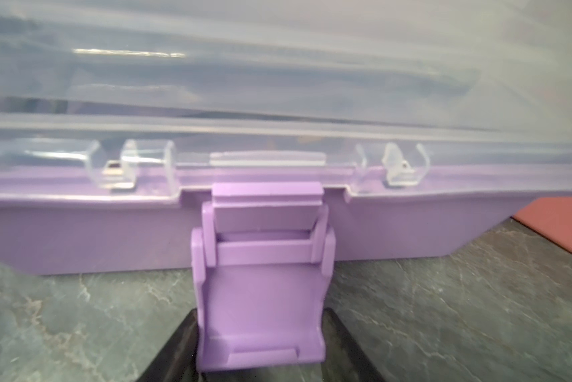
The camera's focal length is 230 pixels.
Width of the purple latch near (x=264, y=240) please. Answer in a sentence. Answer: Width-wise, the purple latch near (x=264, y=240) comes in at 4.9 cm.
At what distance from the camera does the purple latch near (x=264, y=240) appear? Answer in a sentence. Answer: The distance between the lens and the purple latch near (x=264, y=240) is 7.7 cm.
